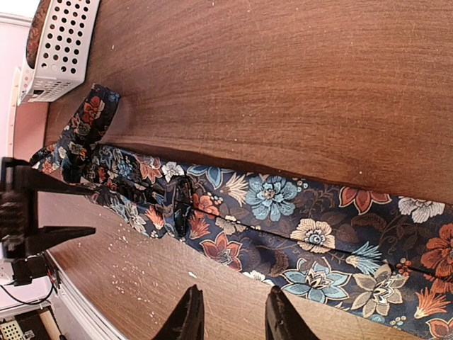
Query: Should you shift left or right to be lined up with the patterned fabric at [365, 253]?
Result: Right.
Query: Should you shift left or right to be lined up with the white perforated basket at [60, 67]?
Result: Left.
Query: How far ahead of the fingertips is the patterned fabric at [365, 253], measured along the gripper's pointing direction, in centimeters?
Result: 1.9 cm.
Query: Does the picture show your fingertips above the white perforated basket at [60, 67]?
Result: No.
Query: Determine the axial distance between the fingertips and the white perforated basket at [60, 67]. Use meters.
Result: 0.226 m.
